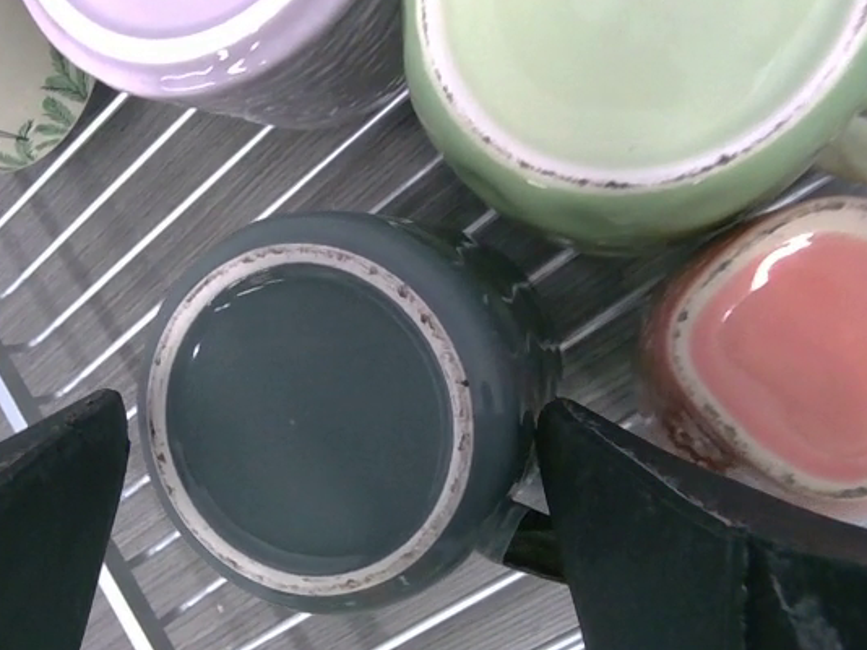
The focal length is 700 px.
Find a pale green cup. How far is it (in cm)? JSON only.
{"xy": [655, 60], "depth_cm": 11.0}
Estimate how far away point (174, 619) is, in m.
0.31
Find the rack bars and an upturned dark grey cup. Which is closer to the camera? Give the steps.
Rack bars: pixel (83, 213), depth ≈ 31.3 cm
Upturned dark grey cup: pixel (315, 402), depth ≈ 12.9 cm
Depths: 12.9 < 31.3
Closer: upturned dark grey cup
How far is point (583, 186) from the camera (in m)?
0.12
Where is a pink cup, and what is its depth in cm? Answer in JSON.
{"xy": [849, 353], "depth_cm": 10.4}
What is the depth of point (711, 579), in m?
0.08
